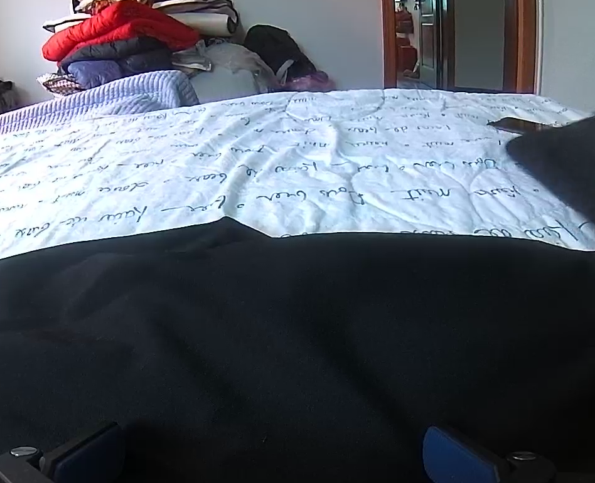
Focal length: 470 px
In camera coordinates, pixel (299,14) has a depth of 238.4 cm.
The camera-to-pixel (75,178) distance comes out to 42.8 cm.
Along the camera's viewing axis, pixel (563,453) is 11.7 cm out.
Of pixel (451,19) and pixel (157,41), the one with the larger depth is pixel (451,19).
